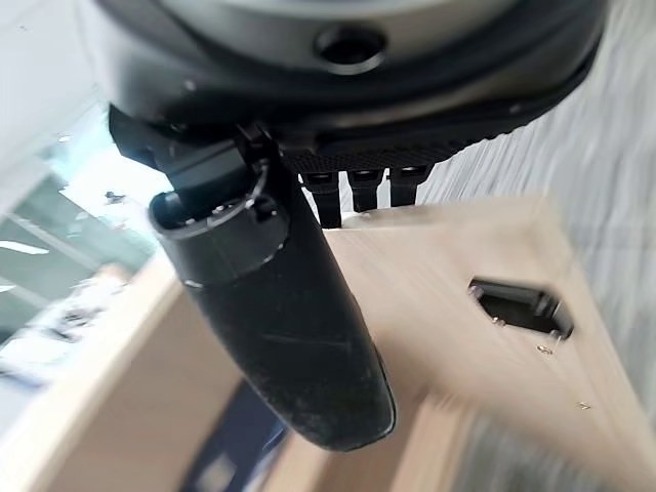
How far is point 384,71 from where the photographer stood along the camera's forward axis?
44mm

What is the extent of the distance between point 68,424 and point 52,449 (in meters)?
0.025

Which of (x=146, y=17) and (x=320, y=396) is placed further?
(x=320, y=396)

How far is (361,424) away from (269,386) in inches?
1.40

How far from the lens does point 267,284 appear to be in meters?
0.063

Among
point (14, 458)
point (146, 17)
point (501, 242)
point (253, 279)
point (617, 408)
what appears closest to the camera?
point (146, 17)

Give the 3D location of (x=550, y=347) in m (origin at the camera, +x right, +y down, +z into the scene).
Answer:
(0.093, 0.038, 0.129)

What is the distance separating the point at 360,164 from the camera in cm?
6.5

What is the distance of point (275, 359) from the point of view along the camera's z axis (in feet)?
0.233

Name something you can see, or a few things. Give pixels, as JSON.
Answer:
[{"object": "dark recessed fitting", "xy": [518, 304]}]

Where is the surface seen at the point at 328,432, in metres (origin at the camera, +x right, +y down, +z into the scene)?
(0.001, 0.051, 0.090)

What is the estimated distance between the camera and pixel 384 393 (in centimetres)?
9.5

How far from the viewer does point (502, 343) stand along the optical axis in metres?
0.148

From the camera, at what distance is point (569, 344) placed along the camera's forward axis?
4.68 inches

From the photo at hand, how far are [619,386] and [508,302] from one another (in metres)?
0.081

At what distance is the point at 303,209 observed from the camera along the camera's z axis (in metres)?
0.068

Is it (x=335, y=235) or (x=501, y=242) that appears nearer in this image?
(x=501, y=242)

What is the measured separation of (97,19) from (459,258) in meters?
0.105
